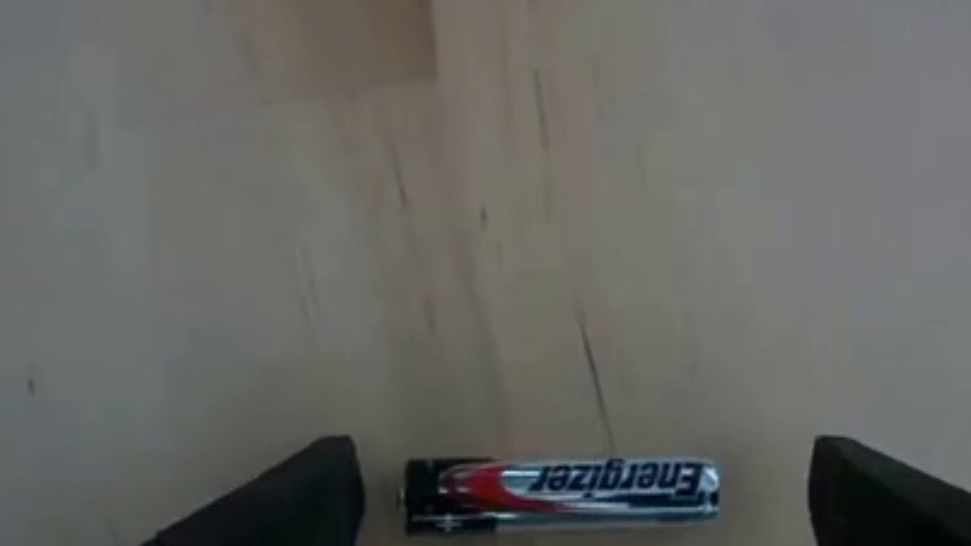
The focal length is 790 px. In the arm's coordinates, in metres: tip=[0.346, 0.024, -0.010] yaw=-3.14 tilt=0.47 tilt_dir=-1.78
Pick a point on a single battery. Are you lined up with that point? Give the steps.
Single battery: at (561, 486)
Spot straight below the gripper: (568, 471)
Gap right in the image ≈ -0.002 m
Gap up in the image ≈ -0.002 m
Image right, in the arm's axes = (cos(yaw), sin(yaw)) = (cos(-3.14), sin(-3.14)) = (-1.000, -0.002)
Image up, in the arm's axes = (-sin(yaw), cos(yaw)) = (0.002, -1.000)
Move = gap right × image right + gap up × image up = -0.002 × (-1.000, -0.002) + (-0.002) × (0.002, -1.000) = (0.002, 0.002) m
Goal = tip + move = (0.346, 0.024) + (0.002, 0.002) = (0.348, 0.026) m
Distance to move = √(0.002² + 0.002²) = 0.003 m
Lined up (within 0.02 m)? 0.003 < 0.02, so yes
